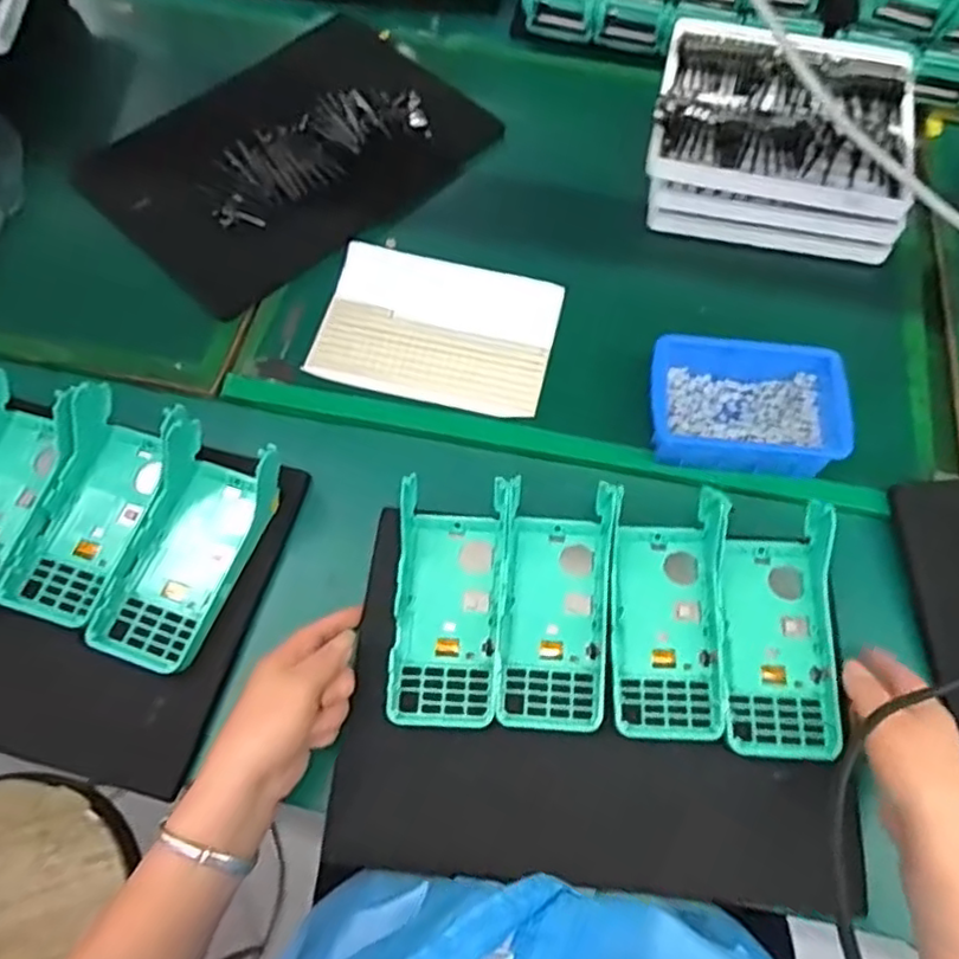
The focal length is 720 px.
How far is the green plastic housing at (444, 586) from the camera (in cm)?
51.1
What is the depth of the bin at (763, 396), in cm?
57.2
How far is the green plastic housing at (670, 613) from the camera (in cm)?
50.4
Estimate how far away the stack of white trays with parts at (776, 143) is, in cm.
68.5
